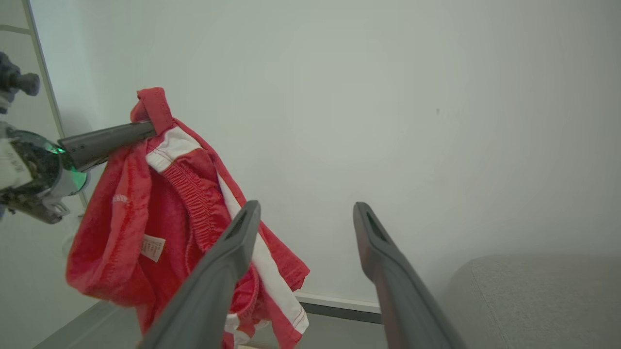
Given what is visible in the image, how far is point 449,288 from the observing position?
45.9 cm

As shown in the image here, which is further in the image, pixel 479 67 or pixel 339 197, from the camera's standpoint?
pixel 339 197

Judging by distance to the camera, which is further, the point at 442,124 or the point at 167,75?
the point at 167,75

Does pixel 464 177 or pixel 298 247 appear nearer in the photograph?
pixel 464 177

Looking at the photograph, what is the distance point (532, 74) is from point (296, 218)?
0.604 meters

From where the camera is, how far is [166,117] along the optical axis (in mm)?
217

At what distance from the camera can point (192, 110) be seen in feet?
2.185

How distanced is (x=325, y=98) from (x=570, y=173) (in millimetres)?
538

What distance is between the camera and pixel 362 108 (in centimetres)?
53.4

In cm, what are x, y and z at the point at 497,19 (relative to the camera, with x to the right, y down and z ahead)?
(34.8, -32.4, 41.1)

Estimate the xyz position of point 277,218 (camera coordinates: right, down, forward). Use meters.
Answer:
(-0.094, 0.071, 0.693)

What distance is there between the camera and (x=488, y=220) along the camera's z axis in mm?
528

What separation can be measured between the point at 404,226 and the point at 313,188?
251 millimetres

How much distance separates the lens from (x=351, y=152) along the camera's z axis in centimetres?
57.2

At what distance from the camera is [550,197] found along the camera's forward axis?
476 millimetres

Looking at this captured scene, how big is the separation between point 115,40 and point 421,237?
1.026 m

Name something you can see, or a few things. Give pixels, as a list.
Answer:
- small white label [153,247]

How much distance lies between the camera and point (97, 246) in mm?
183
